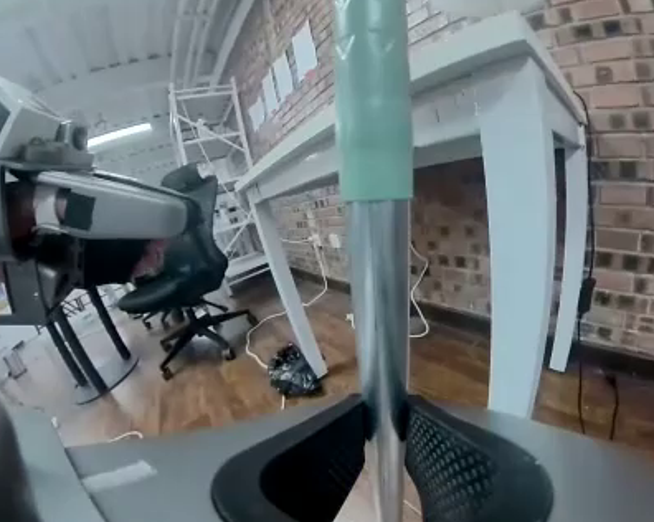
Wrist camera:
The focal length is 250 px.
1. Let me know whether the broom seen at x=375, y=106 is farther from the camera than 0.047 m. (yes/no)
Yes.
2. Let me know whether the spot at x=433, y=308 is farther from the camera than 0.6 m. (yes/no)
Yes.
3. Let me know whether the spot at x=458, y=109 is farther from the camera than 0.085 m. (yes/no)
Yes.
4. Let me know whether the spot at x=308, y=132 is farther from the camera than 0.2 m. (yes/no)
Yes.
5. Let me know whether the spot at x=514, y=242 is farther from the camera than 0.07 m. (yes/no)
Yes.
